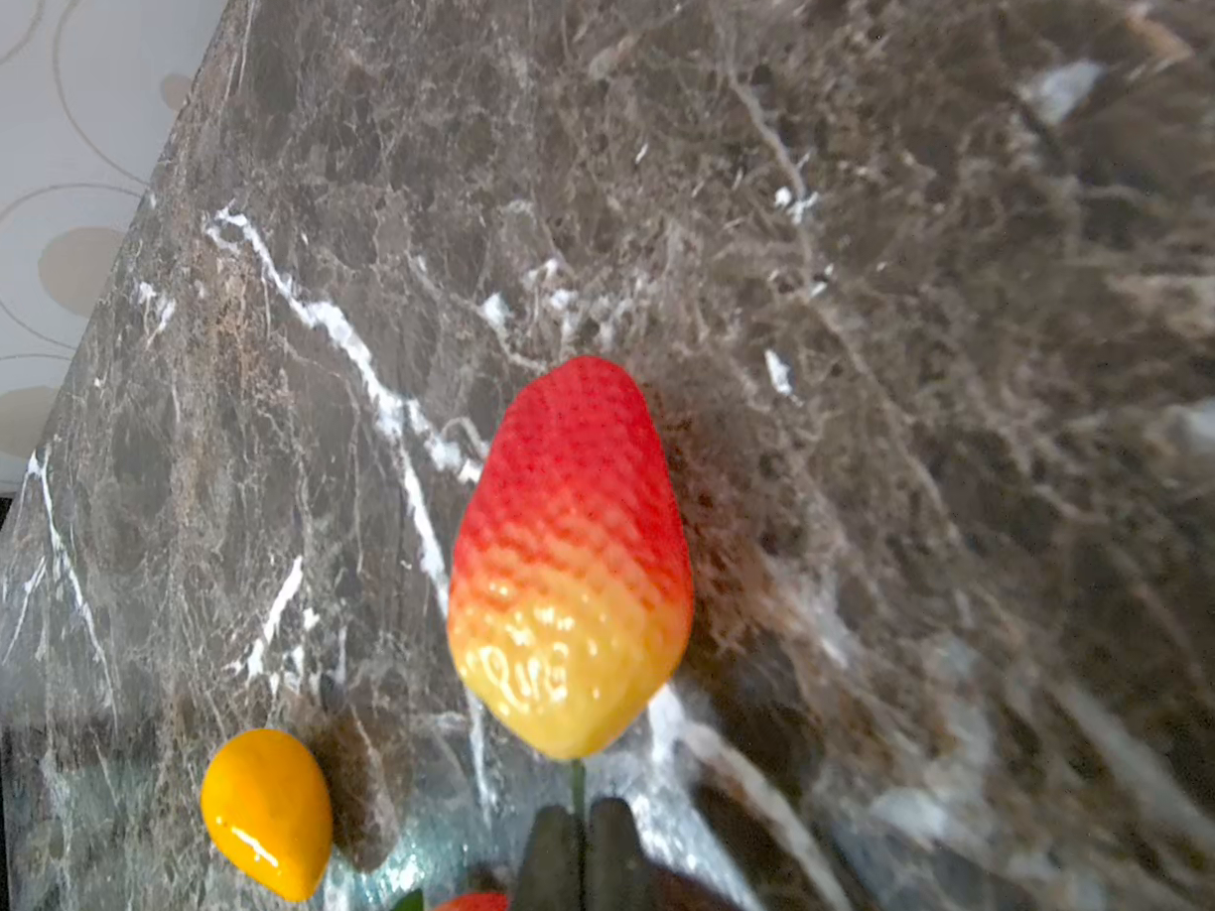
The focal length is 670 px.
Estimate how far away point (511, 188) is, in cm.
15.4
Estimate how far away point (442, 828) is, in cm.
14.1
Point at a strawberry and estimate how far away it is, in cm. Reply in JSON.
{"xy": [569, 609], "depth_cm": 9.0}
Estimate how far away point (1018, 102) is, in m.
0.092
